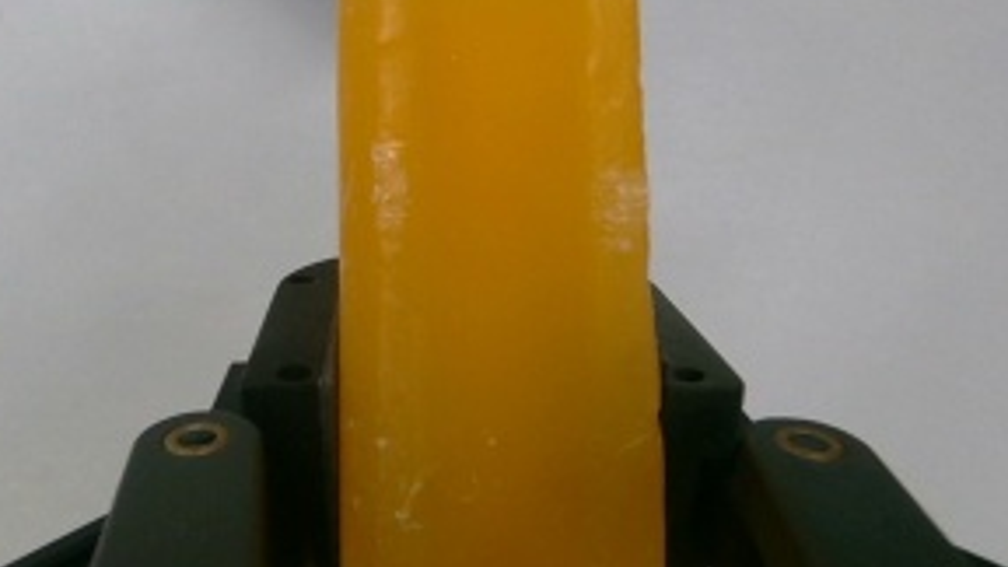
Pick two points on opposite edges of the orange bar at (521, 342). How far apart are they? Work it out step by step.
Physical span ≈ 3.3 cm
Endpoints: (341, 345), (656, 341)
Span in the image = √((656 - 341)² + (345 - 341)²) = 315 px
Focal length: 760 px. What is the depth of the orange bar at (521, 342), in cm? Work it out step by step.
Depth = focal length · physical span / span in the image = 760 · 3.3 / 315 = 8.0 cm
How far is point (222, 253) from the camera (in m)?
0.218
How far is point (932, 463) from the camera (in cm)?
20.8
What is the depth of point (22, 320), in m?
0.211
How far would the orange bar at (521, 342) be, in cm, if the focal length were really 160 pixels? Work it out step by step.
Depth = focal length · physical span / span in the image = 160 · 3.3 / 315 = 1.7 cm
